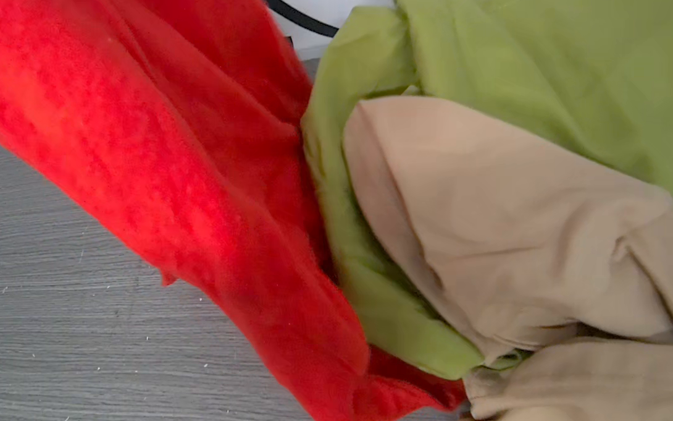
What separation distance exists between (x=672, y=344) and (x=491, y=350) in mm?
66

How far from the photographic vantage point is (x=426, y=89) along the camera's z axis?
10.27 inches

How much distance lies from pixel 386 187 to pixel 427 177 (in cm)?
2.0

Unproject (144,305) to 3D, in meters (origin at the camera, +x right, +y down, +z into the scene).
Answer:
(-0.154, 0.072, 0.307)

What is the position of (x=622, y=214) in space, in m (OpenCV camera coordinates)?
(0.119, 0.002, 0.216)

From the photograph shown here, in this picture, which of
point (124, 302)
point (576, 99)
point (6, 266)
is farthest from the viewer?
point (6, 266)

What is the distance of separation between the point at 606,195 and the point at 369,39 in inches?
5.85

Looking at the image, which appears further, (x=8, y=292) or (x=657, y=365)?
(x=8, y=292)

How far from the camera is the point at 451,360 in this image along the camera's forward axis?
227 millimetres

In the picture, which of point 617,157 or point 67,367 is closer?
point 617,157

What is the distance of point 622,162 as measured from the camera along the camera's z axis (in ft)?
0.829

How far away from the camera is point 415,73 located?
274mm

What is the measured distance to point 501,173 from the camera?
0.737 feet

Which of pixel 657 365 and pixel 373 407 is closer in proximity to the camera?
pixel 657 365

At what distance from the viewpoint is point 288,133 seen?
0.262 metres

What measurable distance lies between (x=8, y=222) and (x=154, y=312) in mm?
206

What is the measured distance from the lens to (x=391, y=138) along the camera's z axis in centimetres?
23.3

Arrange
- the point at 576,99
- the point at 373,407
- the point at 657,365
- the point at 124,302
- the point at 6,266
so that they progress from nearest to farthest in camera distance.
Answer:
the point at 657,365 → the point at 373,407 → the point at 576,99 → the point at 124,302 → the point at 6,266

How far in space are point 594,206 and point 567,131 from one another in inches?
2.33

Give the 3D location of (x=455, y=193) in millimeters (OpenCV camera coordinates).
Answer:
(54, -8, 223)

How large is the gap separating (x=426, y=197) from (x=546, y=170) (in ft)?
0.174

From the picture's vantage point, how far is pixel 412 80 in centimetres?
27.7

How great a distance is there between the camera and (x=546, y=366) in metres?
0.210
